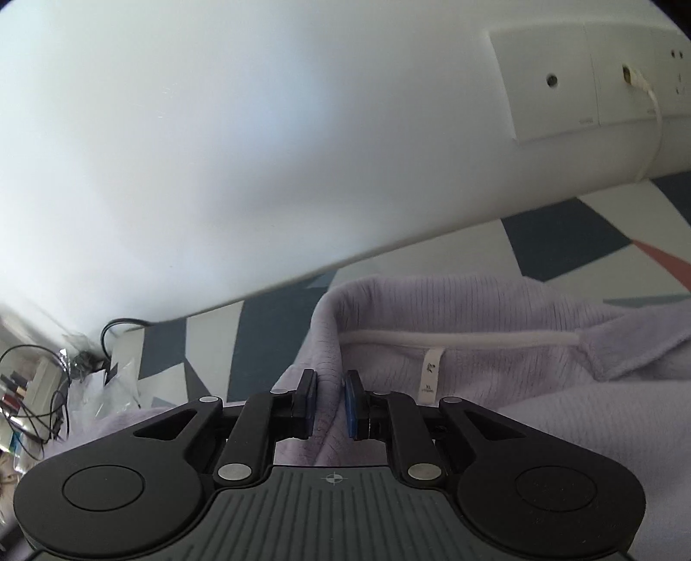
What's the depth to the point at (470, 143)?
0.215 meters

What's the distance between the point at (329, 430) and the point at (360, 231)?
0.207 meters

Has the point at (439, 172) got more than 0.2 meters of space between it and the camera? Reply YES or NO.
YES

I'd like to know which is nearer the camera: the point at (164, 129) or the point at (153, 243).
the point at (164, 129)

